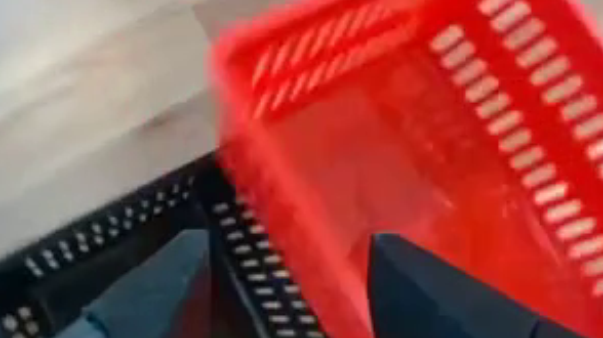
Of the spot at pixel <446, 332> and the spot at pixel <255, 242>, the one sitting further away is the spot at pixel <255, 242>.
Weighing the spot at pixel <556, 201> against the spot at pixel <23, 105> for camera distance, the nearer is the spot at pixel <23, 105>.
When the spot at pixel <593, 9> and the spot at pixel <470, 171> are compared by distance to the camera, the closer is the spot at pixel <470, 171>.
From where the picture was taken, the spot at pixel <345, 179> is about 324 mm away.
The spot at pixel <556, 201> lies at a distance from the spot at pixel <345, 179> of about 103 mm.
Straight-line distance, the spot at pixel <23, 105> to the spot at pixel <470, 171>: 217 mm.
